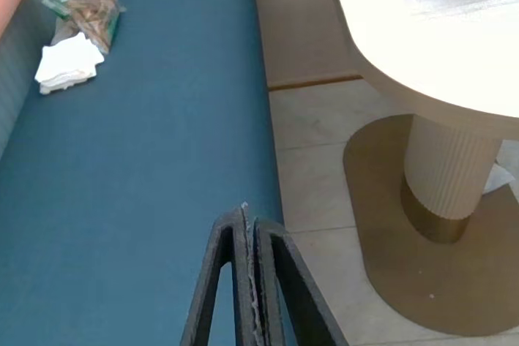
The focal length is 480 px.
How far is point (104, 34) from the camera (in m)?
1.12
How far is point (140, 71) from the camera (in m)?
1.03
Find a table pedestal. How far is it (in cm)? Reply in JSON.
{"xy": [456, 266], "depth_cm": 102.9}
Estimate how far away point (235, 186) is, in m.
0.75
